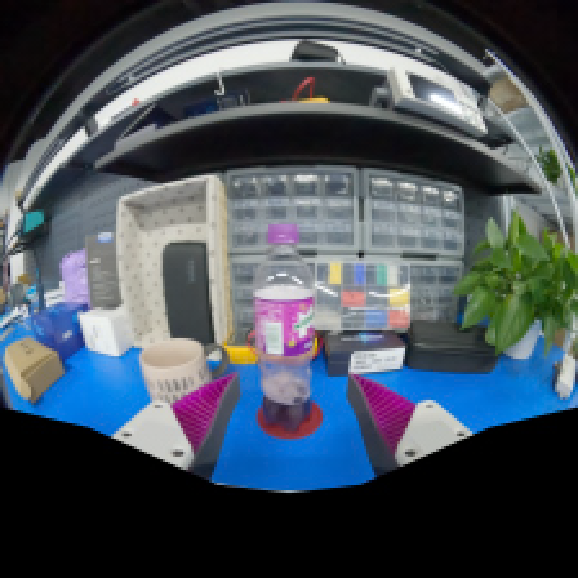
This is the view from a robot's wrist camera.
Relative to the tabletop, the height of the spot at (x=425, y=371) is 0.0 cm.
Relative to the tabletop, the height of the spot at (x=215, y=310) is 10.6 cm.
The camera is 22.7 cm above the tabletop.
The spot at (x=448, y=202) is 33.1 cm above the tabletop.
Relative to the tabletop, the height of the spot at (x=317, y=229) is 24.5 cm.
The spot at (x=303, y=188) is 33.0 cm above the tabletop.
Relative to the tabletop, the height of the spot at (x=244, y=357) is 1.7 cm.
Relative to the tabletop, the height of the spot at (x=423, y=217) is 28.3 cm.
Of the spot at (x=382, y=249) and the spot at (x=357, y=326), the spot at (x=382, y=249) is higher.
